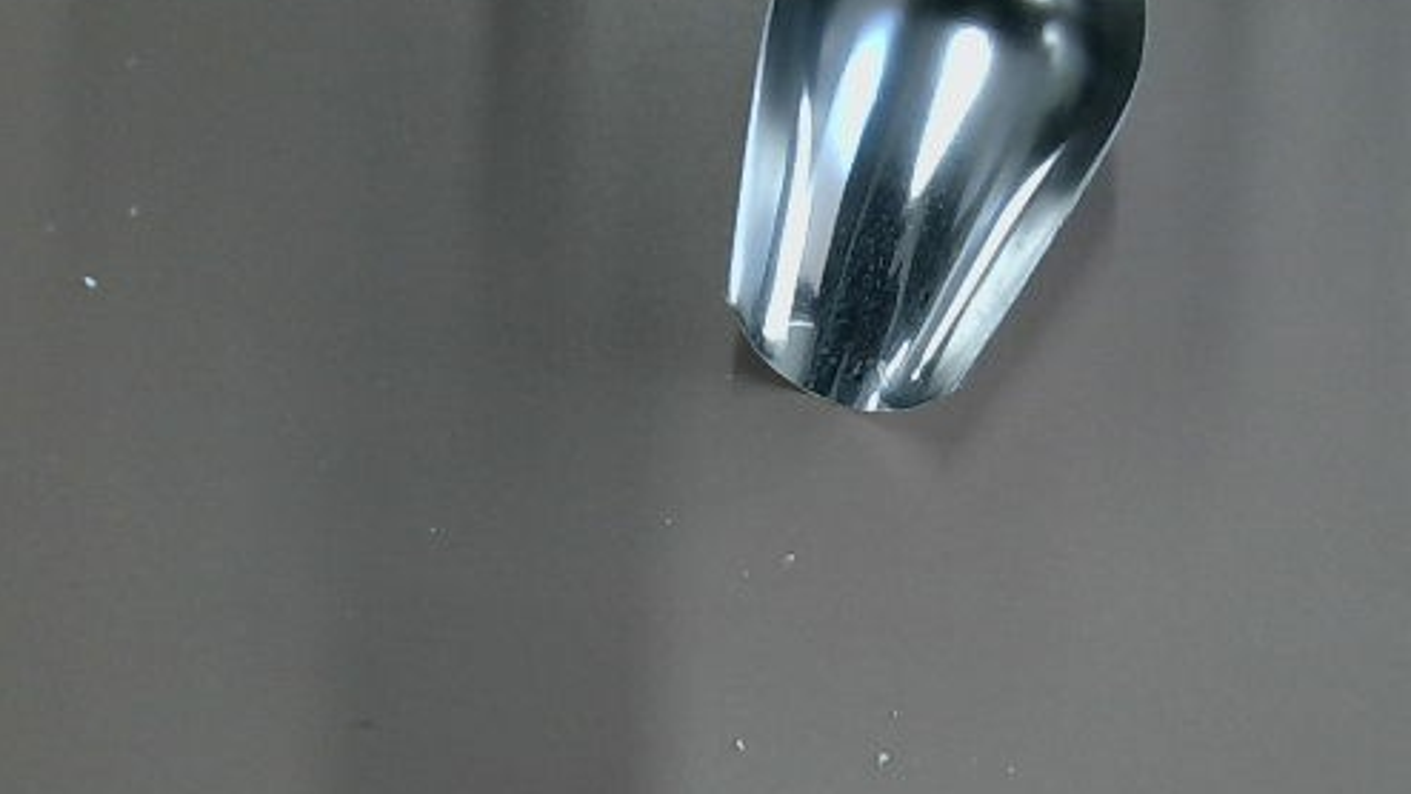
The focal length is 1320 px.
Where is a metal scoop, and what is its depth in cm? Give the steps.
Location: (955, 29)
Opposite edges: (751, 111), (1092, 168)
Size in pixels = √((1092 - 751)² + (168 - 111)²) = 346 px
Actual size ≈ 9.0 cm
Depth = focal length × actual size / size in pixels = 1320 × 9.0 / 346 = 34.3 cm
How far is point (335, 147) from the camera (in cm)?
37.3
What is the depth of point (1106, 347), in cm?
37.7
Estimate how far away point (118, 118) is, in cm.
37.3
